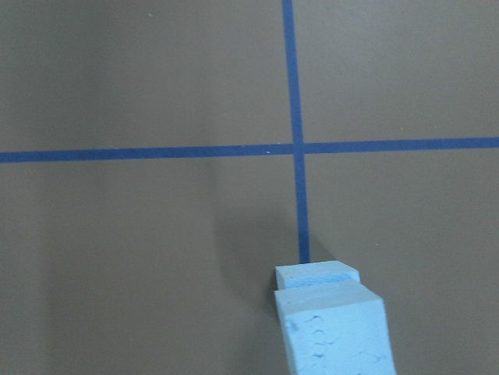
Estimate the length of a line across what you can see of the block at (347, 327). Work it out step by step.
True size: about 6.9 cm
Opposite edges: (284, 339), (386, 321)
Size in the image = sqrt((386 - 284)^2 + (339 - 321)^2) = 104 px
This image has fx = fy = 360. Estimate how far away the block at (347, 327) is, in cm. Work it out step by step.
Depth = focal length * true size / size in the image = 360 * 6.9 / 104 = 23.9 cm
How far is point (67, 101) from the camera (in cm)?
33.7
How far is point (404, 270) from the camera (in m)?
0.340
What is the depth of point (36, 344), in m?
0.321
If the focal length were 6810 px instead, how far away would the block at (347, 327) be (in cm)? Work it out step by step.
Depth = focal length * true size / size in the image = 6810 * 6.9 / 104 = 451.8 cm
